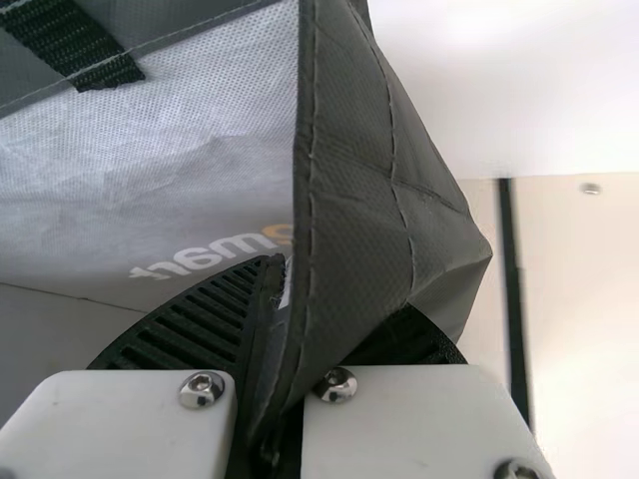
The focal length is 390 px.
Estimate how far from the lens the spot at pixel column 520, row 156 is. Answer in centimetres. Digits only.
43.2
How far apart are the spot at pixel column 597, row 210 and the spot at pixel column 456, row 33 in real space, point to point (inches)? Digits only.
10.6
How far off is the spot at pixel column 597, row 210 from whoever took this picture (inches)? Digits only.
16.9
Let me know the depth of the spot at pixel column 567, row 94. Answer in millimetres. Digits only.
346
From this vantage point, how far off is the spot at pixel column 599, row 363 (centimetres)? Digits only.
37.3
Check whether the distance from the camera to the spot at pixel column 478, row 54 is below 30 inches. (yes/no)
Yes
